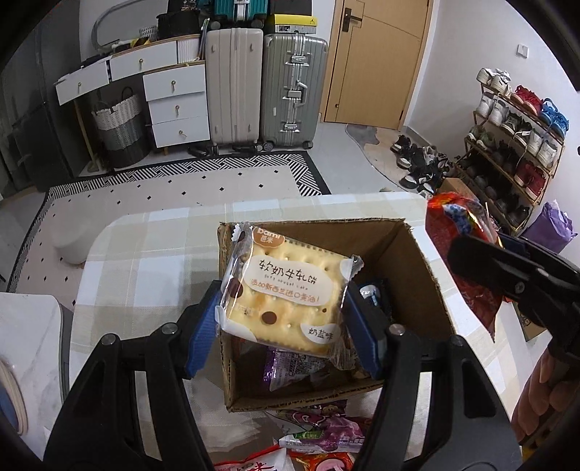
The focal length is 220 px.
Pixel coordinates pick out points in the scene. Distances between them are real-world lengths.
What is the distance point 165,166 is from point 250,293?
1545 millimetres

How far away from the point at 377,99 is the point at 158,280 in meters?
2.48

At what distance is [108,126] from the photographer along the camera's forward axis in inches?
41.09

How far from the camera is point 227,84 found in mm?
1101

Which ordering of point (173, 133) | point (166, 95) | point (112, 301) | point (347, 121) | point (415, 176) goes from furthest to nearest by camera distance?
point (347, 121) → point (415, 176) → point (173, 133) → point (166, 95) → point (112, 301)

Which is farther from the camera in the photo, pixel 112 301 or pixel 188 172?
pixel 188 172

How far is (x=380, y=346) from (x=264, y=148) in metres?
1.54

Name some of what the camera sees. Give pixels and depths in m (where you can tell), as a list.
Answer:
- open cardboard box (409,261)
- shoe rack (514,144)
- clear-wrapped cream cracker pack (286,290)
- checked tablecloth (144,253): 0.335 m

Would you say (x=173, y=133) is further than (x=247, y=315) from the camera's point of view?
Yes

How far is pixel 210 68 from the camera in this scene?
3.272 ft

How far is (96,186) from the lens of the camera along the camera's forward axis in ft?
3.90

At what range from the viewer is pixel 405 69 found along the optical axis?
164.3 centimetres

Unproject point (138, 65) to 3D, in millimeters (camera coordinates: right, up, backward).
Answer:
(-887, 972, -849)

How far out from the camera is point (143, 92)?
106.7 centimetres

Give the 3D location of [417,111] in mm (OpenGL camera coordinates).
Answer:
(1560, 1352, -2035)

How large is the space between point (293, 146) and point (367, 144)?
0.76m

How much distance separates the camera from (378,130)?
2.19 meters

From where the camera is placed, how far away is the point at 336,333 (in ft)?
0.34
